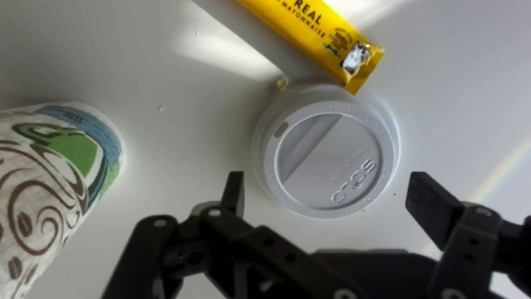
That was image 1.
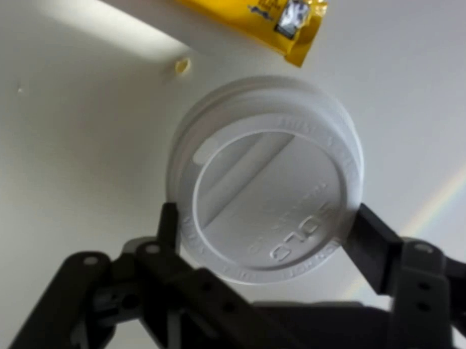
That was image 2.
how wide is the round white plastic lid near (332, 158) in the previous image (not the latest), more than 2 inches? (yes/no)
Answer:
Yes.
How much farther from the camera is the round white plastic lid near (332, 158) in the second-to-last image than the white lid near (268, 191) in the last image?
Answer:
1.3 inches.
